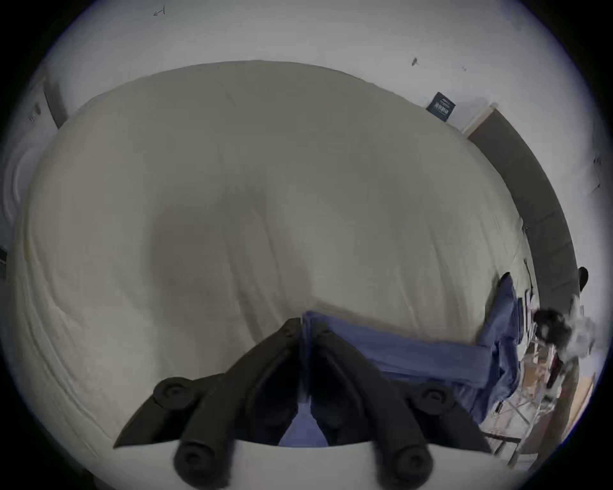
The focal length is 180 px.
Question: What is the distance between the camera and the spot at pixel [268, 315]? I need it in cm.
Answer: about 13 centimeters

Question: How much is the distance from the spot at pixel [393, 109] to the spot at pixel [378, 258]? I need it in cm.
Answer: about 49 centimeters

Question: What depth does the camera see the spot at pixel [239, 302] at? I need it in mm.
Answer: about 128 millimeters

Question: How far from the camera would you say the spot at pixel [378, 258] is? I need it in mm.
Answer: about 173 millimeters

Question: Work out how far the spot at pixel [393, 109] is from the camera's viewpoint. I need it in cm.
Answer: about 38 centimeters

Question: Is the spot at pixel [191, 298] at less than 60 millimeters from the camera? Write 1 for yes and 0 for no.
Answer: 0

